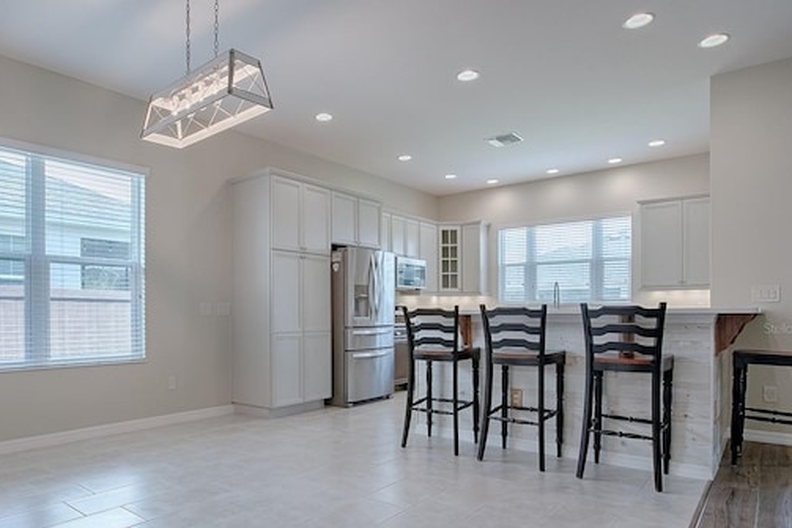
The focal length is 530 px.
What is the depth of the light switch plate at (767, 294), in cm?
409.0
